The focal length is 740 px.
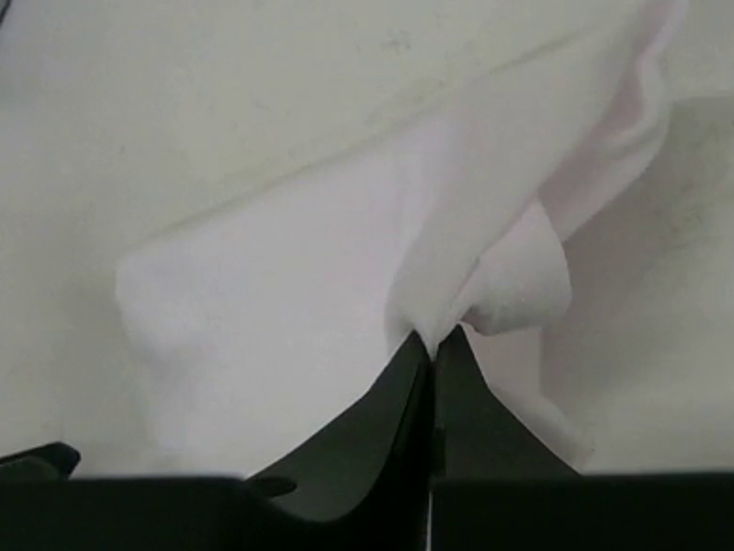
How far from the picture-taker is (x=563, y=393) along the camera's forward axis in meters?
0.25

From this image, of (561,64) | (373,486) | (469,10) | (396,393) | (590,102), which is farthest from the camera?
(469,10)

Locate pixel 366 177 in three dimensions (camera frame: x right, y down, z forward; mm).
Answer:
(0, -41, 313)

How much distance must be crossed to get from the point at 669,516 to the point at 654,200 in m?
0.21

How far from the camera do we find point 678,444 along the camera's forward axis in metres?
0.23

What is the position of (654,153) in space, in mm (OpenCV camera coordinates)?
(89, -38, 219)

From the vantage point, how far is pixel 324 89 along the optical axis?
0.34 metres

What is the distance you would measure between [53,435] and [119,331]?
117 mm

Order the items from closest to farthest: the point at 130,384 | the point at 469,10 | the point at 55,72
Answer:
1. the point at 469,10
2. the point at 130,384
3. the point at 55,72

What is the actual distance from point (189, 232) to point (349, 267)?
115 mm

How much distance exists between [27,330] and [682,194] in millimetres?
483

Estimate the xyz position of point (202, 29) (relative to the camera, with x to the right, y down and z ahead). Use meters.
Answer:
(-0.087, -0.131, 0.402)

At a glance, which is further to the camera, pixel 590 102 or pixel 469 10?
pixel 469 10

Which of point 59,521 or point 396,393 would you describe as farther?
point 396,393

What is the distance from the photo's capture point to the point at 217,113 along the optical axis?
0.39 m

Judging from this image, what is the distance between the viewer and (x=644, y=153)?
218 mm

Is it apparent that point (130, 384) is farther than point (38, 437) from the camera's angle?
No

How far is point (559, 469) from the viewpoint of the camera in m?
0.08

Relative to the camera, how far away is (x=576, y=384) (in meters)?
0.25

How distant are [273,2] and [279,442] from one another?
209 millimetres

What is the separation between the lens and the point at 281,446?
0.35 metres

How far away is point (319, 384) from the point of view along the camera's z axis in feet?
1.09

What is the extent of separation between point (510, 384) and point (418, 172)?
9.0cm
